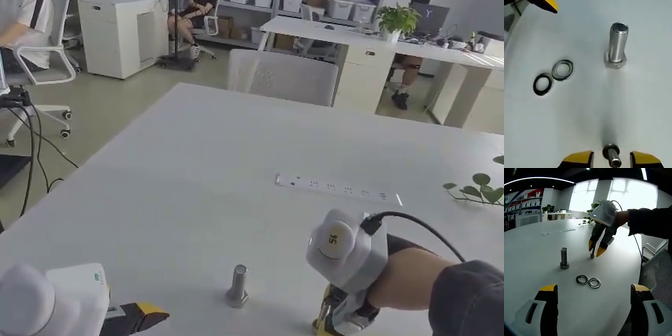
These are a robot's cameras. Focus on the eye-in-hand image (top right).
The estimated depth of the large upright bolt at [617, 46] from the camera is 130 mm.
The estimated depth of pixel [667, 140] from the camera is 116 mm.
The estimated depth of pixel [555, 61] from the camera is 184 mm.
